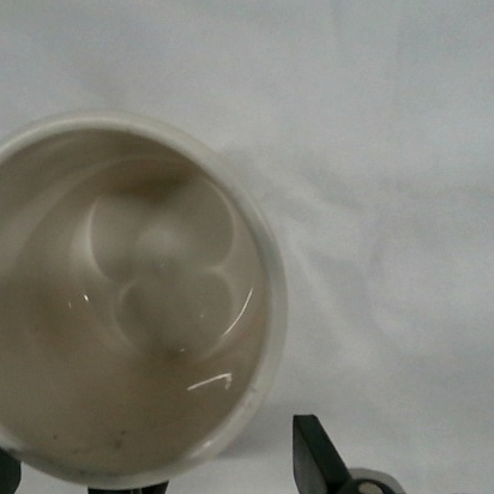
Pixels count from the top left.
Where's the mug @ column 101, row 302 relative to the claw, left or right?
left

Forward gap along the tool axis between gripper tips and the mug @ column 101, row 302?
about 0.021 metres

